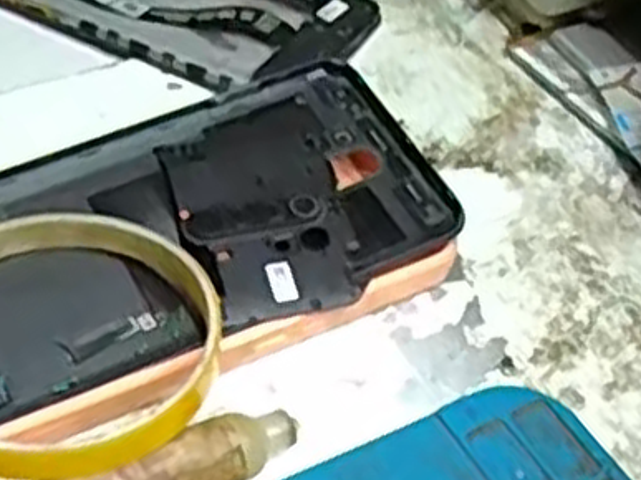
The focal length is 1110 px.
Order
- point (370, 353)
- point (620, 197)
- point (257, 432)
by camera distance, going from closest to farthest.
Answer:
point (257, 432) → point (370, 353) → point (620, 197)

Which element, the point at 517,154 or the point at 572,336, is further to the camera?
the point at 517,154

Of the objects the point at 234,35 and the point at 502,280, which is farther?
the point at 234,35

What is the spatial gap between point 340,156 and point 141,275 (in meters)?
0.074

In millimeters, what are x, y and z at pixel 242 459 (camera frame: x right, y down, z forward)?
(-19, 53, 264)

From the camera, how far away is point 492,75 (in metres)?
0.404

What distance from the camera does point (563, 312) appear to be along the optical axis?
1.081 ft

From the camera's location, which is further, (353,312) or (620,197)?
(620,197)

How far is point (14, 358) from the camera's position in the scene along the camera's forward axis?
0.285m

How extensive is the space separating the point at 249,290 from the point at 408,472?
0.212 ft

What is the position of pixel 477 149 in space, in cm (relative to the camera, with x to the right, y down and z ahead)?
(5.2, -3.0, 37.6)

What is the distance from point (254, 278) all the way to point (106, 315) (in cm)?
4.1

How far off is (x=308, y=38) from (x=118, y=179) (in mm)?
105

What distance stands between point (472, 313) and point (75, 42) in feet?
0.561

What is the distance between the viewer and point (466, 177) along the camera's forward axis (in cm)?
36.5

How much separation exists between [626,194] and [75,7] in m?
0.202

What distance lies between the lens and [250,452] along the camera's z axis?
26.7 centimetres

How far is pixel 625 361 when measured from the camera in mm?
319

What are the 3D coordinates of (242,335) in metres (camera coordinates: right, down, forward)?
(-0.021, 0.025, 0.294)

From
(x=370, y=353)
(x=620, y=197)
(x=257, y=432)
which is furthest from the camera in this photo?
(x=620, y=197)

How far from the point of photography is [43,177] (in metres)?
0.318

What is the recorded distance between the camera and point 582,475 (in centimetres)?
28.8

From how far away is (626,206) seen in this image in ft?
1.195
